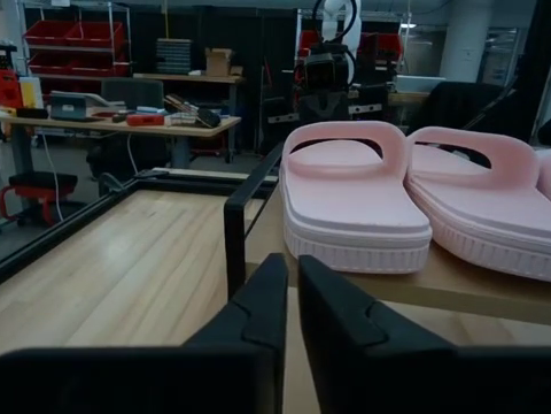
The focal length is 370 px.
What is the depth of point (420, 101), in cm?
240.9
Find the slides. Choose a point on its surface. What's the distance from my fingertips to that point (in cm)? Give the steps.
Where the fingertips would meet: pixel (292, 275), depth ≈ 11.0 cm
Slides: pixel (355, 189), depth ≈ 24.4 cm
Forward = object depth - fingertip depth = 24.4 - 11.0 = 13.4 cm
Right of the fingertips ≈ 5.3 cm
Down from the fingertips ≈ -3.3 cm
Distance = √(forward² + right² + down²) = √(13.4² + 5.3² + (-3.3)²) = 14.8 cm
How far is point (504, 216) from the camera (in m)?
0.199
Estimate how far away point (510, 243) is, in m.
0.178
